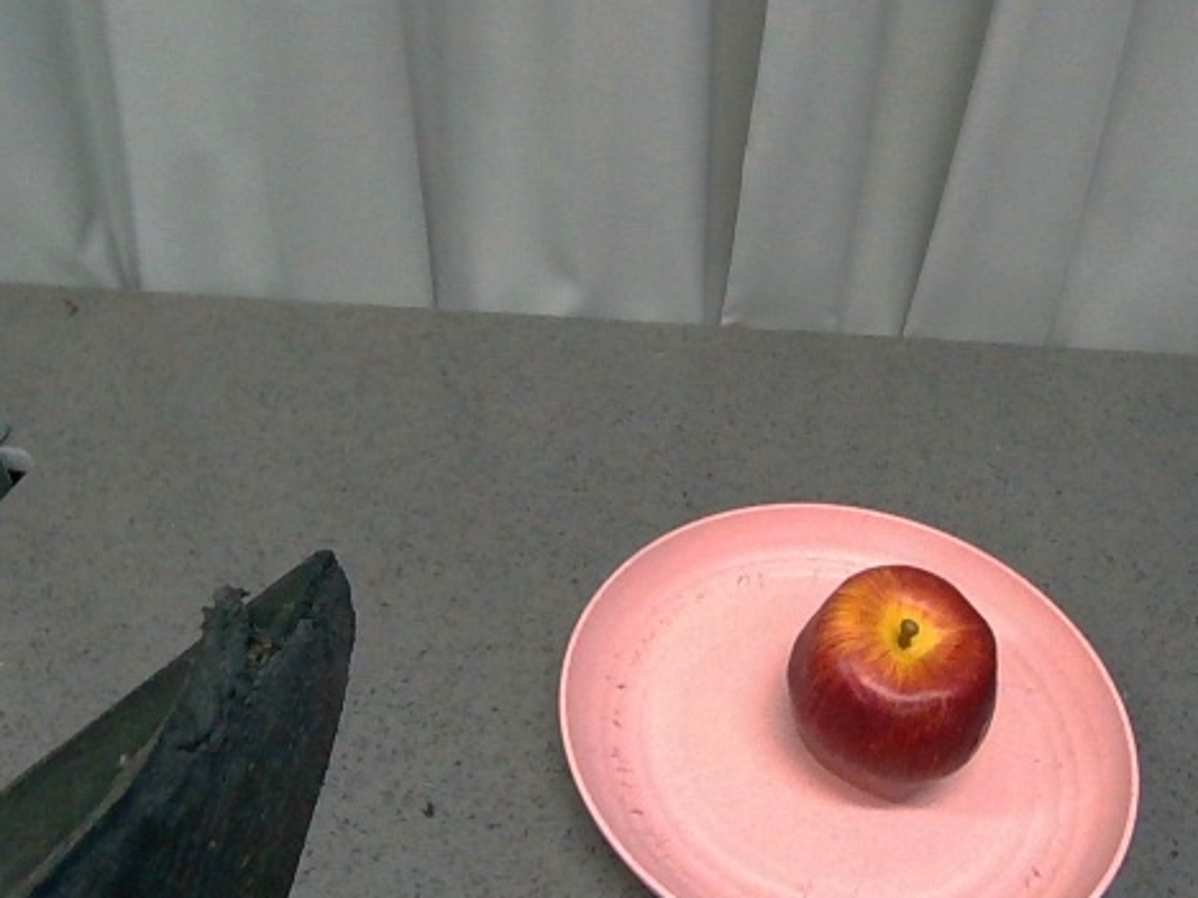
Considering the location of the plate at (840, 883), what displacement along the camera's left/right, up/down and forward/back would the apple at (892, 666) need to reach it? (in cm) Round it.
left: 2, then down: 8, then forward: 0
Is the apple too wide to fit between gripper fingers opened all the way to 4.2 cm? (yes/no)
Yes
